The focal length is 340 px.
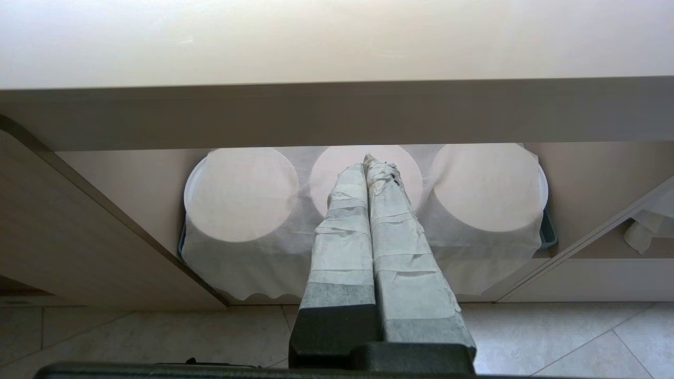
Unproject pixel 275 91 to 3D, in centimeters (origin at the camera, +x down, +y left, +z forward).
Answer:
(-8.8, 5.6, 29.5)

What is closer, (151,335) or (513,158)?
(513,158)

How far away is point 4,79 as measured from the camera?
0.294 metres

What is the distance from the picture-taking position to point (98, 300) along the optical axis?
918 mm

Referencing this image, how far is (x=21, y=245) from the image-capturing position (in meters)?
0.587

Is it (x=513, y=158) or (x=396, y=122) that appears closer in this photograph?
(x=396, y=122)

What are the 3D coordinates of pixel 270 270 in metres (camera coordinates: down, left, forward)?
(0.172, 0.149, 0.738)

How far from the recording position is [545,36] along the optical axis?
12.38 inches

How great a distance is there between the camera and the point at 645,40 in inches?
12.20

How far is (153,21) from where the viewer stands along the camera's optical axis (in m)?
0.340

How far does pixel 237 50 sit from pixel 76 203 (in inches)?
13.69

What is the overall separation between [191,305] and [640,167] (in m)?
1.070

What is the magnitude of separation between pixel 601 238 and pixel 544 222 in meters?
0.167

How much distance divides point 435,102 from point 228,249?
52.0 cm

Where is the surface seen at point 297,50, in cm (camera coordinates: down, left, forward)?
(-13.1, 3.9, 31.0)

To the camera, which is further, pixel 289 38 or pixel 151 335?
pixel 151 335

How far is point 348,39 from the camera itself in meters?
0.319

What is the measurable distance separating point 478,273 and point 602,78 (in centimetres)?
56.2

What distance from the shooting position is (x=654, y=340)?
100.9cm

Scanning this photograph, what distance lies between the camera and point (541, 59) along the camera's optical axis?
299 millimetres

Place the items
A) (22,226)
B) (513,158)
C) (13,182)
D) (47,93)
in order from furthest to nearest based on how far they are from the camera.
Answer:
(513,158)
(22,226)
(13,182)
(47,93)

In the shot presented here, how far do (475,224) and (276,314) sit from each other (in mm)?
682

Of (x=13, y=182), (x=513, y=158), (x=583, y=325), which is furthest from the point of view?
(x=583, y=325)
